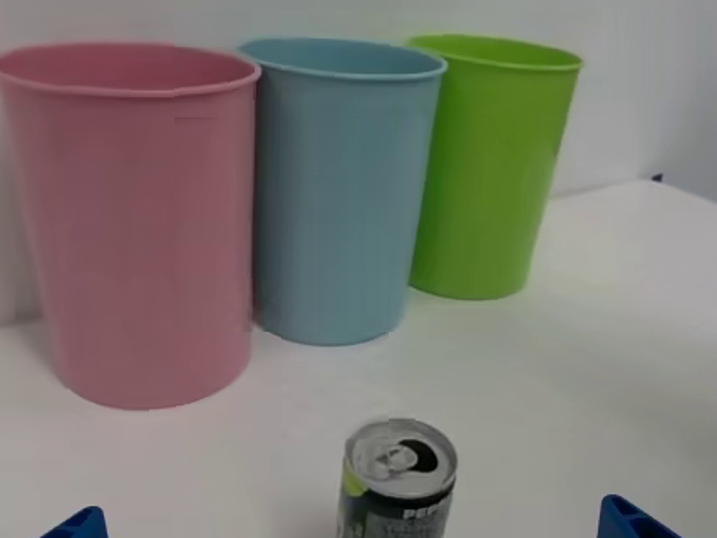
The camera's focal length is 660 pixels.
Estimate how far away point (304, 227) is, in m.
0.503
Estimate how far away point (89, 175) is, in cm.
37.9
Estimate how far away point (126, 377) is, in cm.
45.7
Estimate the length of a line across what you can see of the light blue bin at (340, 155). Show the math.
Physical size ≈ 26.3 cm
Edge pixels: (343, 41), (343, 342)
Apparent size = 342 - 41 = 301 px
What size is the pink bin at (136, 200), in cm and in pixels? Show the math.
Physical size ≈ 26.6 cm
Edge pixels: (125, 44), (125, 408)
Apparent size = 408 - 44 = 364 px
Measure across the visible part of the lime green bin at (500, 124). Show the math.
Physical size ≈ 26.4 cm
Edge pixels: (495, 39), (495, 297)
Apparent size = 297 - 39 = 258 px
